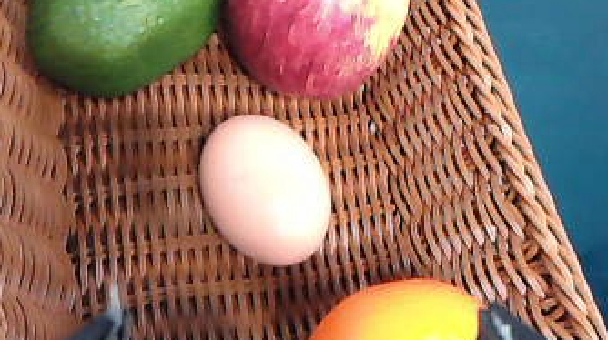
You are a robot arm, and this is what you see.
If I put my fingers on the left side of the green fruit near (128, 8), from the camera's view, are they between the green fruit near (128, 8) and the egg near (264, 190)?
No.
Which way should the green fruit near (128, 8) slide to get farther from the centre of the photo, left or right?
Left.
